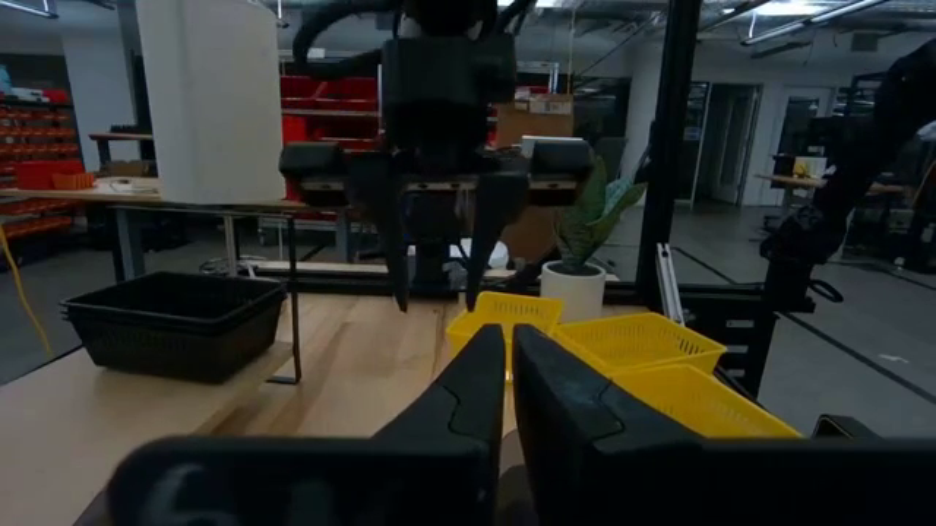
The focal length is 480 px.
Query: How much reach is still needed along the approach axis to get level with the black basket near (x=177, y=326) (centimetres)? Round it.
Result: Roughly 25 centimeters.
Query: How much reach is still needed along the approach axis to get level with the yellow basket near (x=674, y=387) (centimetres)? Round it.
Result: Roughly 30 centimeters.
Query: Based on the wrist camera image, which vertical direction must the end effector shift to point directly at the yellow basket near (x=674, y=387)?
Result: The gripper should go down.
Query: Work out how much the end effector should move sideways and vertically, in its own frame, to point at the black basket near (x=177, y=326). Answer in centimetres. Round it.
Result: It's 25 centimeters left and 12 centimeters down in the gripper's frame.
